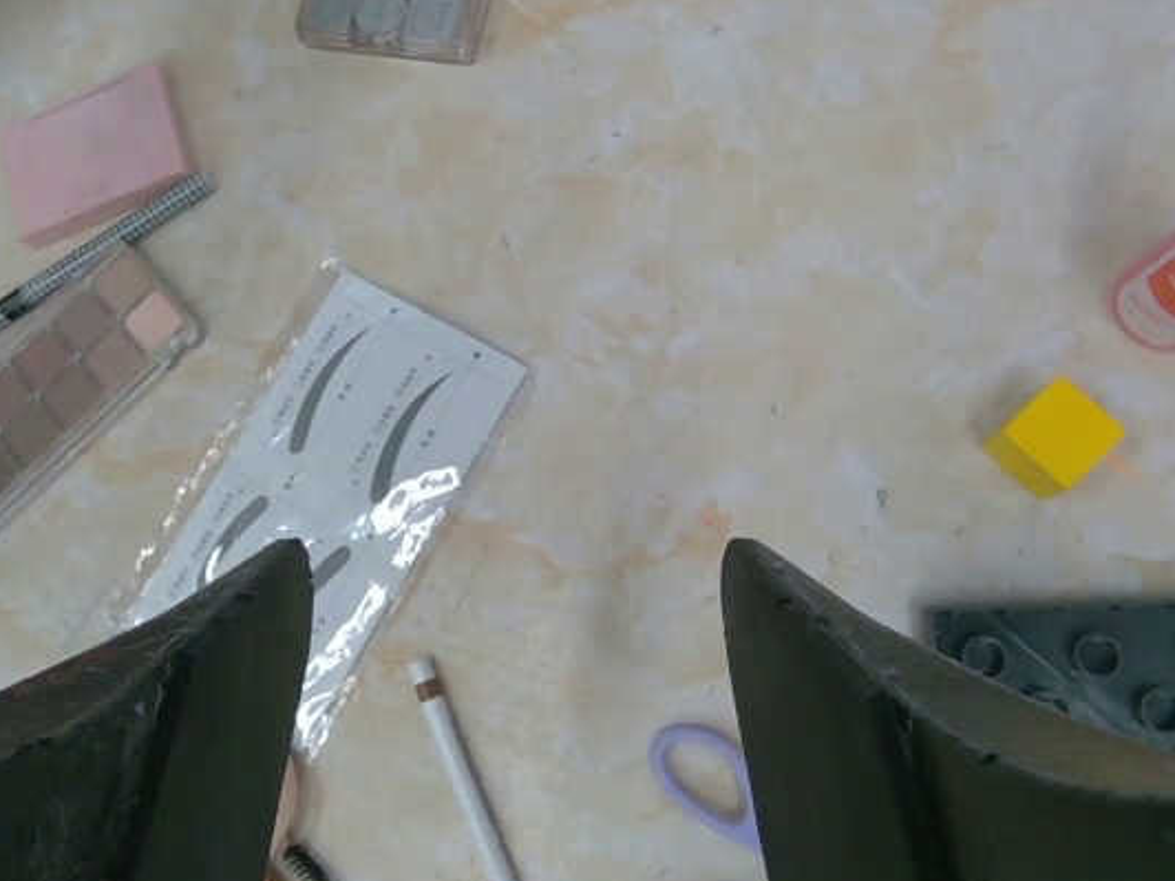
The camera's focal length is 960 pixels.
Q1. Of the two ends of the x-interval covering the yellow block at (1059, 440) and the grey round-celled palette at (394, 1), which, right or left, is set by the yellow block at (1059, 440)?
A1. right

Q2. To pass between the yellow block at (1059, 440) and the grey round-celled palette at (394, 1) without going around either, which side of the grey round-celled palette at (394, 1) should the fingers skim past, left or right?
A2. right

